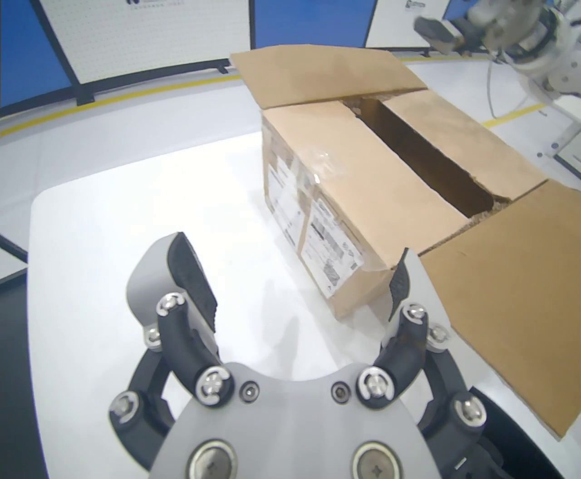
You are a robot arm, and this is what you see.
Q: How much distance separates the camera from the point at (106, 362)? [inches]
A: Close to 9.4 inches.
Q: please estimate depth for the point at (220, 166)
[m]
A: I'd estimate 0.428 meters.
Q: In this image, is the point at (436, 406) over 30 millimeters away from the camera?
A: yes
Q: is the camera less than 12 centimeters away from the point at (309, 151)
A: no
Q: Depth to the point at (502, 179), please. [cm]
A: Its depth is about 23.6 centimeters.
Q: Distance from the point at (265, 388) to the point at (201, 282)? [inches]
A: Approximately 2.5 inches.
